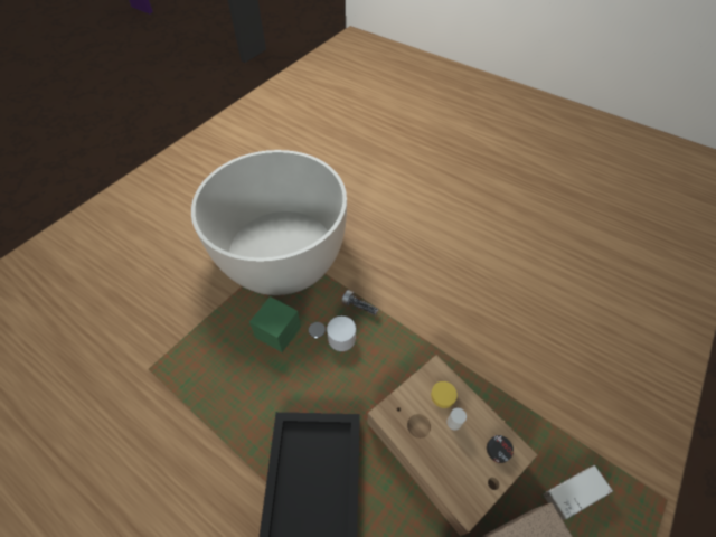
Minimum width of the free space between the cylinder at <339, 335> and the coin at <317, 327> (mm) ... 6
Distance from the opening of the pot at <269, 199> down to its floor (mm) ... 96
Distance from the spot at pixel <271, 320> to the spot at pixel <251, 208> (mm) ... 203
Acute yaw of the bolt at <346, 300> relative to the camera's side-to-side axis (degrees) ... 31
